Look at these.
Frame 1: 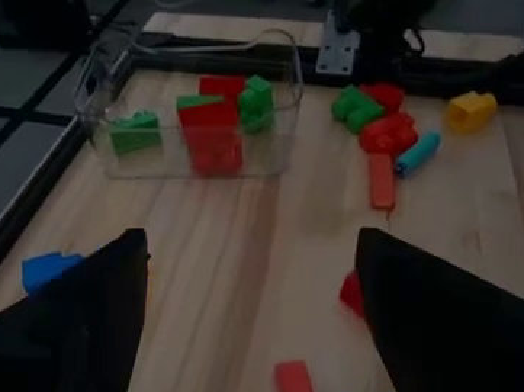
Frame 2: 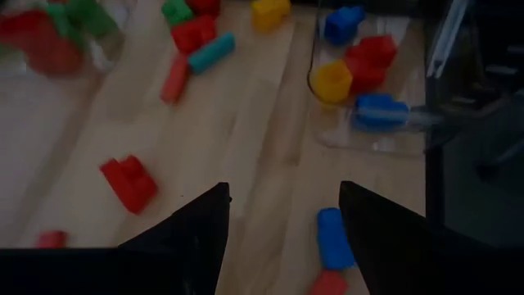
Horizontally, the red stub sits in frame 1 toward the right.
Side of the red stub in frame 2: left.
